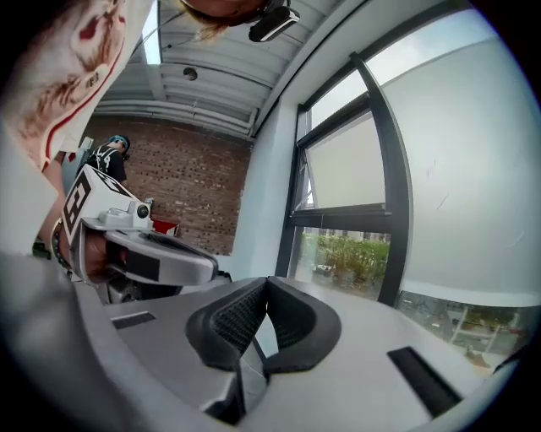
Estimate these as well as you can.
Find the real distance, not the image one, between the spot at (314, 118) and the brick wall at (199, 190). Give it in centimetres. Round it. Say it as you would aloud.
one hundred ninety-three centimetres
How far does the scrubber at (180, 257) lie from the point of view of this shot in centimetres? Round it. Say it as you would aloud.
not in the image
